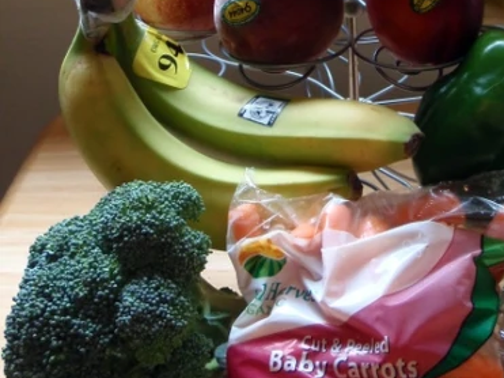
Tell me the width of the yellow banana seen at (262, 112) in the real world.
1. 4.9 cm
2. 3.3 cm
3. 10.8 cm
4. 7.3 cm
2
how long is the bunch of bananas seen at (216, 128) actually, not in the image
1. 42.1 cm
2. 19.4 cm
2
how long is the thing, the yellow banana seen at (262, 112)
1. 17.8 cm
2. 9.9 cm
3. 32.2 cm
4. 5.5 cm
1
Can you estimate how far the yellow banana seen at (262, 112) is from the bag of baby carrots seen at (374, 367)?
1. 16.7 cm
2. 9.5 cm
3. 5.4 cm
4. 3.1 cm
1
